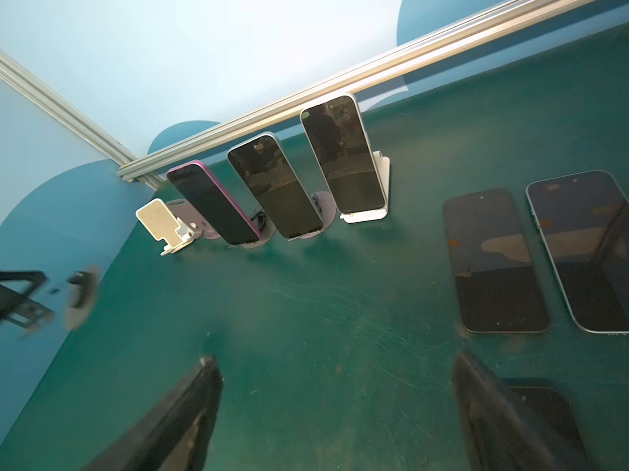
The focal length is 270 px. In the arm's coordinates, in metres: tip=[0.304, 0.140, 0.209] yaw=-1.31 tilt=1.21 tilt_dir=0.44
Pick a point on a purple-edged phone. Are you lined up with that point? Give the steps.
Purple-edged phone: pixel (191, 177)
Going straight down, the gripper lands at: (428, 418)
Error right in the picture ≈ -0.221 m
Error up in the picture ≈ 0.244 m
Picture right, in the arm's axes = (cos(yaw), sin(yaw)) = (cos(-1.31), sin(-1.31)) = (0.258, -0.966)
Picture up, in the arm's axes = (-sin(yaw), cos(yaw)) = (0.966, 0.258)
Move = error right · picture right + error up · picture up = -0.221 · (0.258, -0.966) + 0.244 · (0.966, 0.258) = (0.179, 0.276) m
Target = tip + move = (0.304, 0.140) + (0.179, 0.276) = (0.483, 0.416) m
Distance to move = √(0.179² + 0.276²) = 0.329 m
Lined up (within 0.02 m)? 0.329 ≥ 0.02, so no
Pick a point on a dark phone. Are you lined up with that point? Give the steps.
Dark phone: pixel (500, 298)
Going straight down, the gripper lands at: (428, 418)
Error right in the picture ≈ 0.088 m
Error up in the picture ≈ 0.082 m
Picture right, in the arm's axes = (cos(yaw), sin(yaw)) = (cos(-1.31), sin(-1.31)) = (0.258, -0.966)
Picture up, in the arm's axes = (-sin(yaw), cos(yaw)) = (0.966, 0.258)
Move = error right · picture right + error up · picture up = 0.088 · (0.258, -0.966) + 0.082 · (0.966, 0.258) = (0.102, -0.064) m
Target = tip + move = (0.304, 0.140) + (0.102, -0.064) = (0.406, 0.076) m
Distance to move = √(0.102² + (-0.064)²) = 0.120 m
Lined up (within 0.02 m)? 0.120 ≥ 0.02, so no
